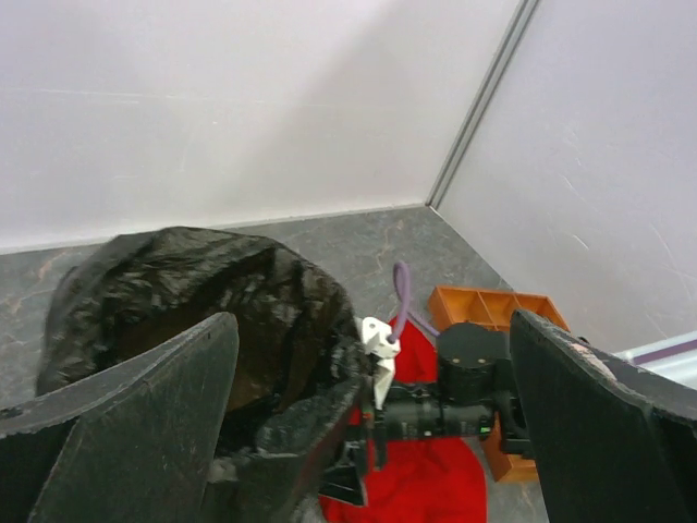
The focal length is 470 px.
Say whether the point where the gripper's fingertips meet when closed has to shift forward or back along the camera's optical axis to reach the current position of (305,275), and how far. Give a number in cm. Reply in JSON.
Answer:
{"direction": "forward", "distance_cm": 27.4}

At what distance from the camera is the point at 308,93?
0.82 metres

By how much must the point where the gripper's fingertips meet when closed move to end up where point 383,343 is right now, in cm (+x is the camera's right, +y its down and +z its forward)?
(2.4, 5.2, 25.7)

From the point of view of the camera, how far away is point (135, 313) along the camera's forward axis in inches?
14.18

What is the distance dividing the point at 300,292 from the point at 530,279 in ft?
2.38

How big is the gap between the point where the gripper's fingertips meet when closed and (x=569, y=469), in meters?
0.07

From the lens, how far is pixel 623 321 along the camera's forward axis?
84.8 cm

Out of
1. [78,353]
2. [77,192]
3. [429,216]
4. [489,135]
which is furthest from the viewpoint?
[429,216]

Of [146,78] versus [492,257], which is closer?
[146,78]

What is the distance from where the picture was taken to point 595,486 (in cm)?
8.8

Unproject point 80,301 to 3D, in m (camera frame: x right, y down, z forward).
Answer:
(-0.183, 0.027, 0.331)

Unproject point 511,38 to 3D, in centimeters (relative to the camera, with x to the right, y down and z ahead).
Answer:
(33.7, -46.0, 94.8)

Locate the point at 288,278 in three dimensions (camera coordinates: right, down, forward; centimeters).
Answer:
(-5.4, 1.5, 43.0)

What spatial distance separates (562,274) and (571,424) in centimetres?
92.7

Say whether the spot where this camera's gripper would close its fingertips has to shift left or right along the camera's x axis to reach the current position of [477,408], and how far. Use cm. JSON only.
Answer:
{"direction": "right", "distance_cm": 11.3}

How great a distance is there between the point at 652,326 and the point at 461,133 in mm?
574

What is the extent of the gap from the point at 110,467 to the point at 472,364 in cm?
35.0

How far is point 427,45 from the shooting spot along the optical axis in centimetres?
87.5

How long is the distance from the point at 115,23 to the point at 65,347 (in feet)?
1.57

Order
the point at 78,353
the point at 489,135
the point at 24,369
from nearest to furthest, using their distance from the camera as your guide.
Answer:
the point at 78,353 < the point at 24,369 < the point at 489,135

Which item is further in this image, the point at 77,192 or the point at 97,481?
the point at 77,192

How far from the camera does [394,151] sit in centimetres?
101.9

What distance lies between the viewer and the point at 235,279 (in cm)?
42.0

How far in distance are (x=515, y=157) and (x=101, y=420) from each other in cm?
102.9

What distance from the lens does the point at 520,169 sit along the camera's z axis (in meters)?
0.99

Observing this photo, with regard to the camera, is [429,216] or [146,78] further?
[429,216]

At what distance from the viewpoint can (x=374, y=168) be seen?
1.02 m
